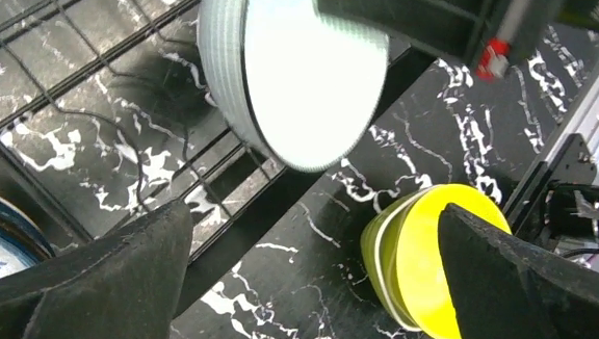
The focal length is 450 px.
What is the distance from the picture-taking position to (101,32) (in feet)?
0.893

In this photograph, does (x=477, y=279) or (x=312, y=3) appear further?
(x=312, y=3)

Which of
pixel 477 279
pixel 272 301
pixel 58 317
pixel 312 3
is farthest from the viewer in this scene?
pixel 272 301

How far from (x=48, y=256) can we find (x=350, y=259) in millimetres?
240

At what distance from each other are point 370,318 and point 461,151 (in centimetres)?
18.1

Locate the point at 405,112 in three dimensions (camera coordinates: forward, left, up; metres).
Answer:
(0.393, -0.094, 0.050)

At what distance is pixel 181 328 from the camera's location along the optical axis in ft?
0.991

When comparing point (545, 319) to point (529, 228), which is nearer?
point (545, 319)

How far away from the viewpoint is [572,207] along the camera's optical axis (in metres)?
0.463

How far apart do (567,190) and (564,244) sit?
61 millimetres

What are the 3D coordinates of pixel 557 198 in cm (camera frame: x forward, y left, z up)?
(47.8, -28.4, -3.1)

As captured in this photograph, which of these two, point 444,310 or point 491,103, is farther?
point 491,103

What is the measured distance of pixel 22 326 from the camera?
0.218 ft

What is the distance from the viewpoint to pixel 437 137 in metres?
0.414

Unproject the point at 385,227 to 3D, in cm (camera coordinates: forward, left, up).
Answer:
(32.3, -6.2, -4.1)

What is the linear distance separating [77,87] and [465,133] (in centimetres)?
33.7

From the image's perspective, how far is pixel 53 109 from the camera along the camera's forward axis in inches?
10.30

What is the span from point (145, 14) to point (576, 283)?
0.279 meters

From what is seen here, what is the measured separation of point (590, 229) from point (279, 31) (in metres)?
0.409

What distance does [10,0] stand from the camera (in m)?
0.249

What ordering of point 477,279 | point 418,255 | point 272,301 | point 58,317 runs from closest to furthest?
point 58,317
point 477,279
point 272,301
point 418,255

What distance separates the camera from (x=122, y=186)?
0.281 metres

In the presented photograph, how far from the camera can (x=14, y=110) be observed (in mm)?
252
